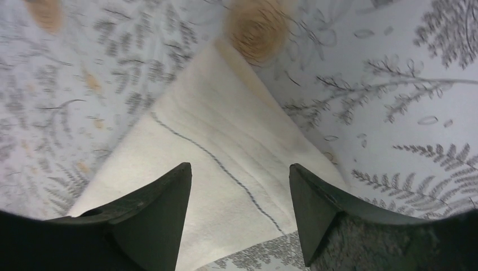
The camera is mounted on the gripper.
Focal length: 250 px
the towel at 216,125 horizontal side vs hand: left
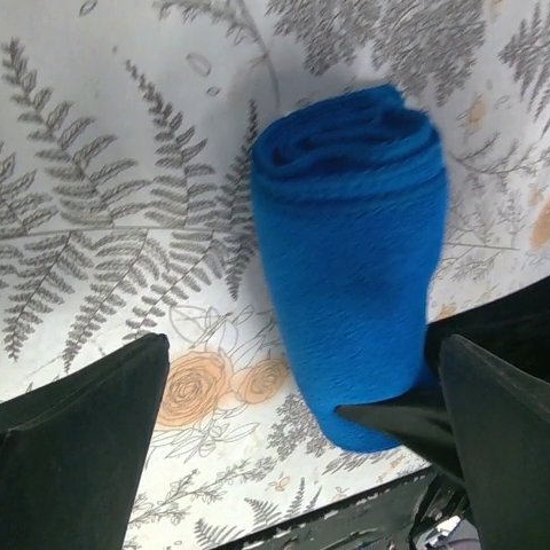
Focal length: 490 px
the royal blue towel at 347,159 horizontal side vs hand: right
